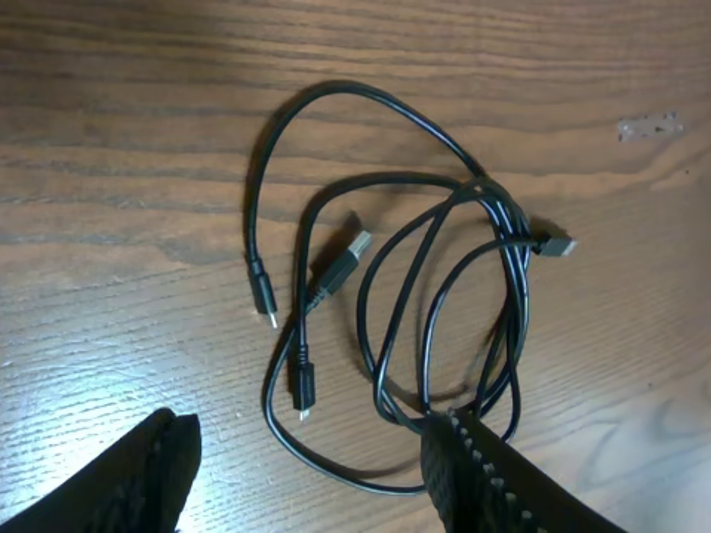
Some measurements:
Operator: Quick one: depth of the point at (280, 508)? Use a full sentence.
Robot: The camera is separated from the point at (280, 508) by 23.8 cm.
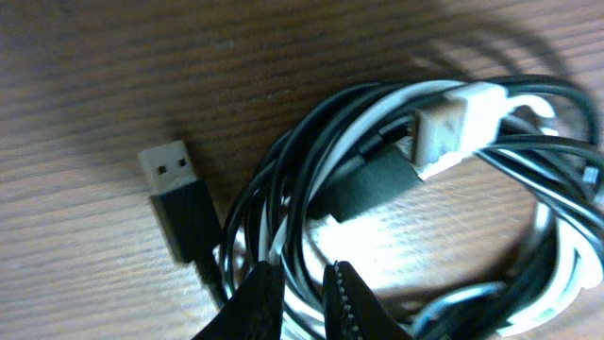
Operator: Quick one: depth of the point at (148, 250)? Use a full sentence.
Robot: The camera is separated from the point at (148, 250) by 10.5 cm.
